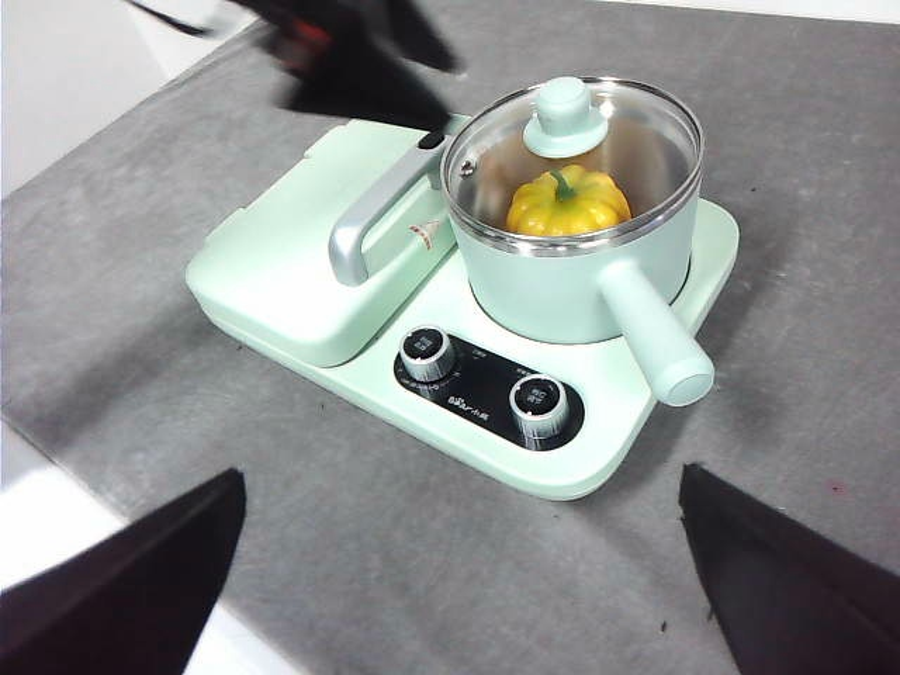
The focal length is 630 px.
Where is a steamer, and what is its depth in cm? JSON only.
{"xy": [563, 288], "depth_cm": 36.6}
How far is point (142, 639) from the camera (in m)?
0.09
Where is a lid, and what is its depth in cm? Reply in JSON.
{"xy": [568, 116], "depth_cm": 34.8}
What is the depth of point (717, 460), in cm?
39.7
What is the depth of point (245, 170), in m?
0.72
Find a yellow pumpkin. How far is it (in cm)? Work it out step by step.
Pixel: (568, 203)
Edge pixels: (508, 211), (622, 192)
Span in pixels = √((622 - 508)² + (211 - 192)²) = 116 px
Actual span ≈ 7.5 cm
Distance from the camera = focal length × actual span / span in pixels = 630 × 7.5 / 116 = 40.7 cm
